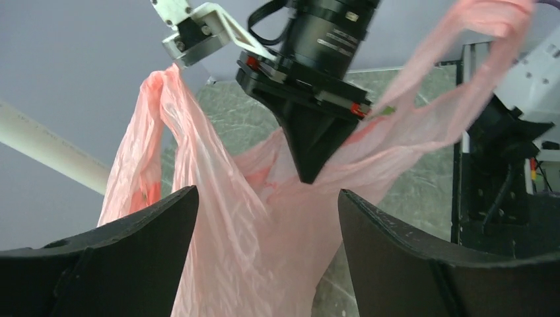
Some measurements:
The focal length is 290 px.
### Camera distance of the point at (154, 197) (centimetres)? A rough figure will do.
The distance from the camera to the point at (154, 197) is 20 cm.

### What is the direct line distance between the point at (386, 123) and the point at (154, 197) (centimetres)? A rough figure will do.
The point at (386, 123) and the point at (154, 197) sit about 19 cm from each other.

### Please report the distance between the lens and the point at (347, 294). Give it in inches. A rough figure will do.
The point at (347, 294) lies at roughly 17 in from the camera.

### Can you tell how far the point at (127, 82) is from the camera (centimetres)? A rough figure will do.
The camera is separated from the point at (127, 82) by 71 cm.

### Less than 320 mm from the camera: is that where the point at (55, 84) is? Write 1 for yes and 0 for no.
0

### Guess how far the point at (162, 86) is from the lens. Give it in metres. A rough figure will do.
Measured from the camera, the point at (162, 86) is 0.20 m away.

